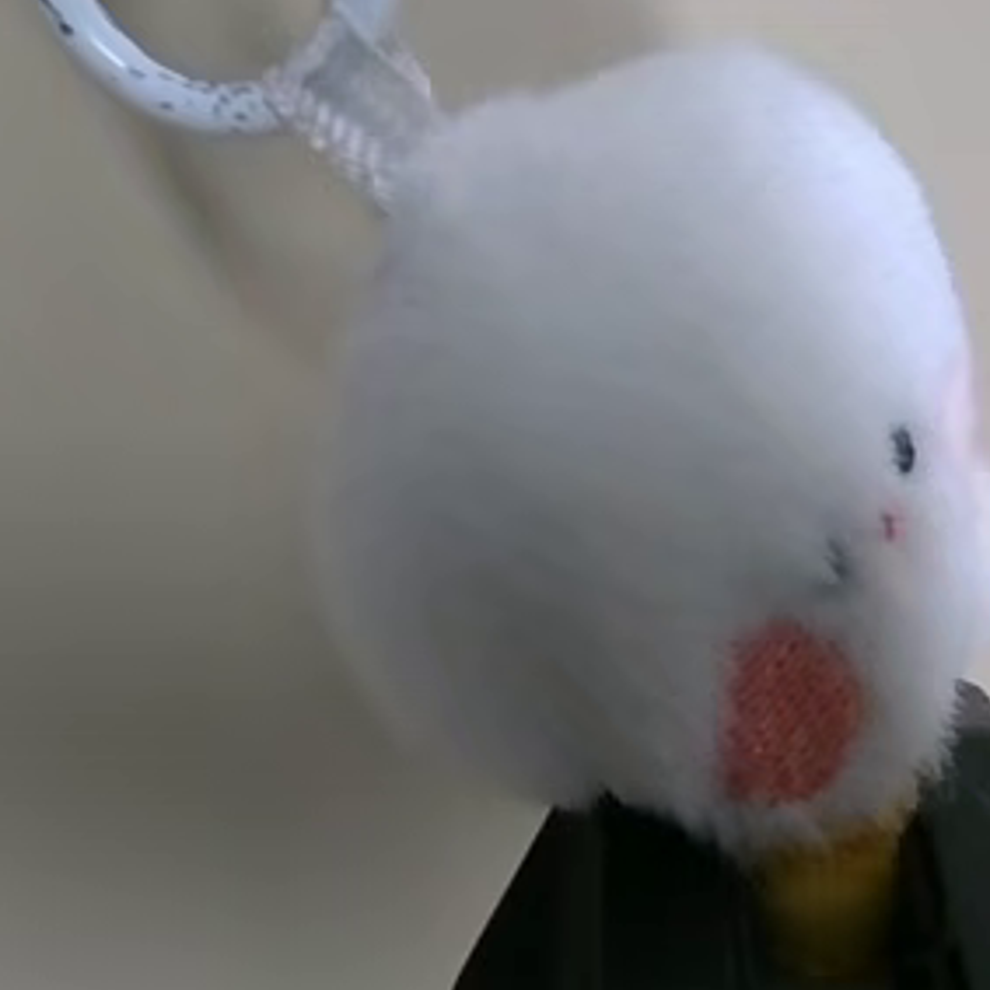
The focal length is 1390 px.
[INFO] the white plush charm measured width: 3.6 cm
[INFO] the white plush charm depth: 6.5 cm
